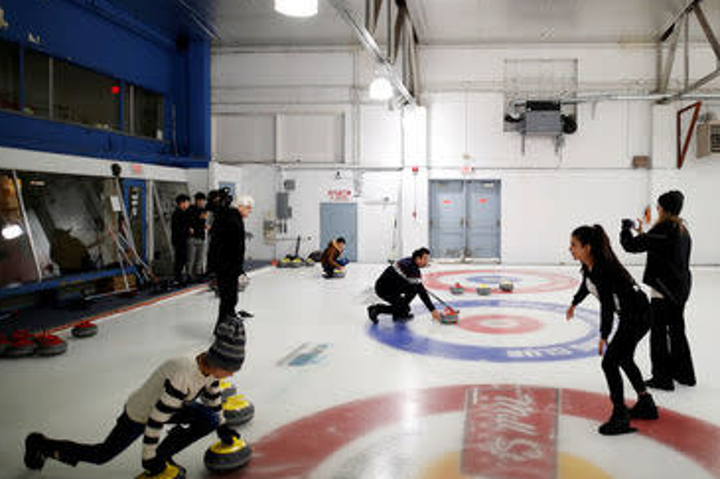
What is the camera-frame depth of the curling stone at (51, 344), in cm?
539.5
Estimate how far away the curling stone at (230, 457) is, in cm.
300.4
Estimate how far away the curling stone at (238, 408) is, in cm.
371.3
